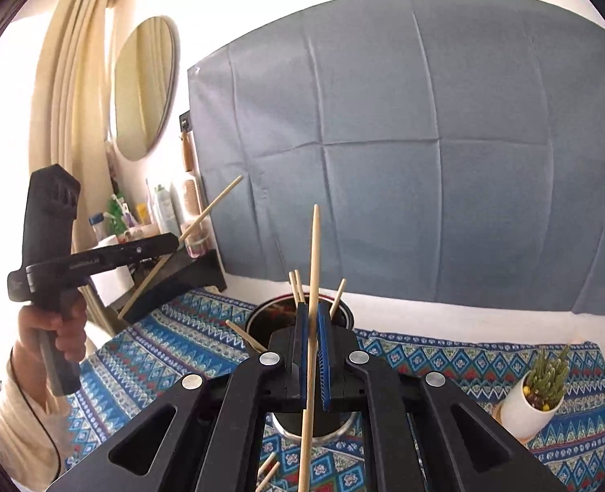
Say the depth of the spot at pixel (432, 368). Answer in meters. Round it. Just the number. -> 0.31
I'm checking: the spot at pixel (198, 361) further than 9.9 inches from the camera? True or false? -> true
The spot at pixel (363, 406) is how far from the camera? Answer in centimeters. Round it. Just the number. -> 6
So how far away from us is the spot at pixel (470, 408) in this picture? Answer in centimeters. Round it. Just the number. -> 5
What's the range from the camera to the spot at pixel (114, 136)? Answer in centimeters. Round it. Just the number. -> 84
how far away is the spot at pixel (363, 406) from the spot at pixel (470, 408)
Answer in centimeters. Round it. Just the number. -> 3
